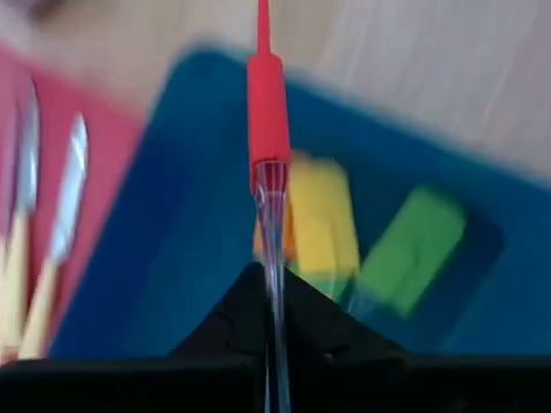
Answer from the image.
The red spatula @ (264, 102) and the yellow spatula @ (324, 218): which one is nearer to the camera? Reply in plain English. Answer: The red spatula, by the look of it.
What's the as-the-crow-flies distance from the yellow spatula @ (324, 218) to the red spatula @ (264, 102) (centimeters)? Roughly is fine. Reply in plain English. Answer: Approximately 10 centimeters.
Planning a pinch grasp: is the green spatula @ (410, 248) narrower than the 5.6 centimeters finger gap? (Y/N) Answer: Y
